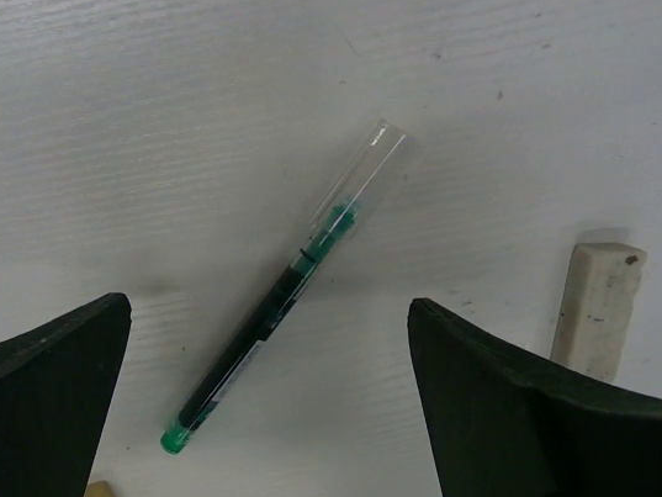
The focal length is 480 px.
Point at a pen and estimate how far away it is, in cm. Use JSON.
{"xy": [342, 209], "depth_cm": 15.6}
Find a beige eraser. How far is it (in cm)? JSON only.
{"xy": [604, 270], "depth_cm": 16.4}
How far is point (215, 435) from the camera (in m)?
0.185
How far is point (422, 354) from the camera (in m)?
0.134
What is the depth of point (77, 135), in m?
0.145
